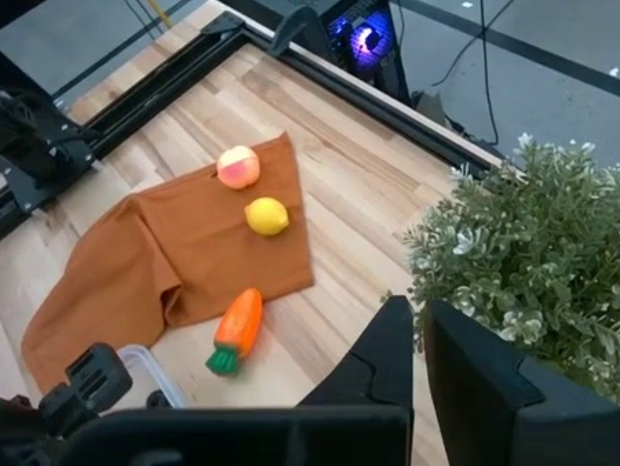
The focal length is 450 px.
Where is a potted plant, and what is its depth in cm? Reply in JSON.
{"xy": [550, 248], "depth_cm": 24.2}
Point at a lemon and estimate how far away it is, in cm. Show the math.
Location: (265, 210)
Opposite edges: (252, 202), (281, 230)
Size in the image = sqrt((281 - 252)^2 + (230 - 202)^2) = 40 px
True size: about 4.6 cm
Distance from the camera = focal length * true size / size in the image = 450 * 4.6 / 40 = 51.8 cm
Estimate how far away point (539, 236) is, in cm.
24.0
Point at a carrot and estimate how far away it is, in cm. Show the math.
Location: (240, 320)
Opposite edges: (219, 373), (255, 288)
Size in the image = sqrt((255 - 219)^2 + (373 - 288)^2) = 92 px
True size: about 9.2 cm
Distance from the camera = focal length * true size / size in the image = 450 * 9.2 / 92 = 45.0 cm
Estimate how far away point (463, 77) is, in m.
1.72
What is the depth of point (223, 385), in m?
0.46
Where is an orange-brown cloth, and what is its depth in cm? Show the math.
Location: (170, 255)
Opposite edges: (35, 314), (303, 207)
Size in the image = sqrt((303 - 35)^2 + (314 - 207)^2) = 289 px
True size: about 34.5 cm
Distance from the camera = focal length * true size / size in the image = 450 * 34.5 / 289 = 53.7 cm
